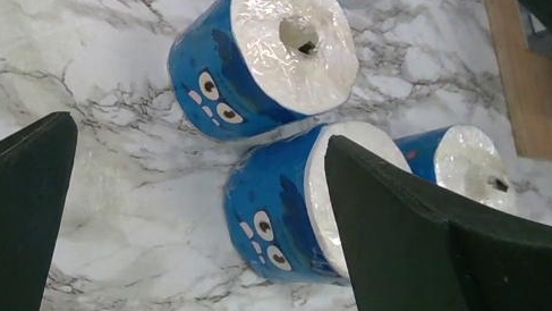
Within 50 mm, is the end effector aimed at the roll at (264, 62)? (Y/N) N
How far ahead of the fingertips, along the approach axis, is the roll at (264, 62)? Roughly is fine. 114 mm
